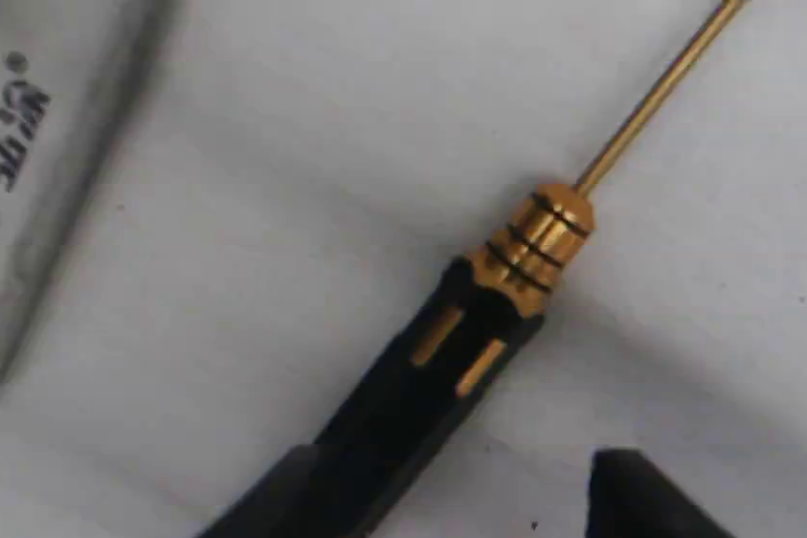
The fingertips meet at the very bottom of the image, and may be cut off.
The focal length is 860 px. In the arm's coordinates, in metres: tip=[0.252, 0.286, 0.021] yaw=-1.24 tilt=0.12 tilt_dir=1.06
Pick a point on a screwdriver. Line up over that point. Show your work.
Screwdriver: pixel (456, 353)
Going straight down, the gripper lands at: (476, 413)
Gap right in the picture ≈ -0.003 m
Gap up in the picture ≈ 0.016 m
Picture right, in the arm's axes = (cos(yaw), sin(yaw)) = (cos(-1.24), sin(-1.24)) = (0.325, -0.946)
Picture up, in the arm's axes = (-sin(yaw), cos(yaw)) = (0.946, 0.325)
Move = gap right * picture right + gap up * picture up = -0.003 * (0.325, -0.946) + 0.016 * (0.946, 0.325) = (0.014, 0.008) m
New position = tip + move = (0.252, 0.286) + (0.014, 0.008) = (0.266, 0.294) m
Distance to move = sqrt(0.014^2 + 0.008^2) = 0.016 m
Lined up already (within 0.02 m)? 0.016 < 0.02, so yes
